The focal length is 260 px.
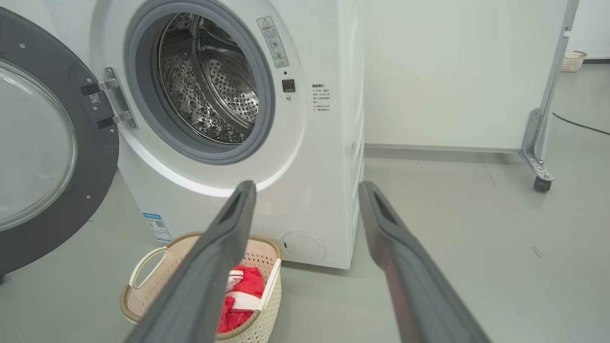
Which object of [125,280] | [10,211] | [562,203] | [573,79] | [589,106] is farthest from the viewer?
[573,79]

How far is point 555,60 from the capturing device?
0.81 meters

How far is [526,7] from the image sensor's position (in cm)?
76.9

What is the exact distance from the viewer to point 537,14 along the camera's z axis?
2.523ft

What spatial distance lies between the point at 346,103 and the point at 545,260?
0.66m

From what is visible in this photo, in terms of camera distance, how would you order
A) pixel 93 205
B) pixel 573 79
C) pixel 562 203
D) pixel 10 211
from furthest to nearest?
pixel 573 79 > pixel 562 203 > pixel 93 205 > pixel 10 211

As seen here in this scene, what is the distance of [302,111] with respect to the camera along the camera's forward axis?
481 mm

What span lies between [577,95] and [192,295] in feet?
8.02

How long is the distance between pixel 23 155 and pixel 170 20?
1.215ft

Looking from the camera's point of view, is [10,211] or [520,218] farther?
[520,218]

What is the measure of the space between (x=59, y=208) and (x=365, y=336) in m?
0.66

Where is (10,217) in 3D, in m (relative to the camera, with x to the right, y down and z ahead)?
(-0.490, 0.076, 0.401)

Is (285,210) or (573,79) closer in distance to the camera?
(285,210)

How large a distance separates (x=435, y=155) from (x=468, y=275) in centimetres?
66.0

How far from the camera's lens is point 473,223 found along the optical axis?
0.80 m

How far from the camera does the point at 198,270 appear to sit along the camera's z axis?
71mm

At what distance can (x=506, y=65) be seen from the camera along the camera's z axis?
0.86m

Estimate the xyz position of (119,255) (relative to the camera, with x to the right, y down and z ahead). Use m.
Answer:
(-0.592, 0.267, 0.805)

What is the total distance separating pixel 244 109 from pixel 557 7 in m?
0.97

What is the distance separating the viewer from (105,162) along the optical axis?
1.808 ft

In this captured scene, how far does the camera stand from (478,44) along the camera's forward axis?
85.2 cm

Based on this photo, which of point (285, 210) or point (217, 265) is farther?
point (285, 210)

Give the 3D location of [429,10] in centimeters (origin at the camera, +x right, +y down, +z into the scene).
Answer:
(38.6, -50.2, 84.1)
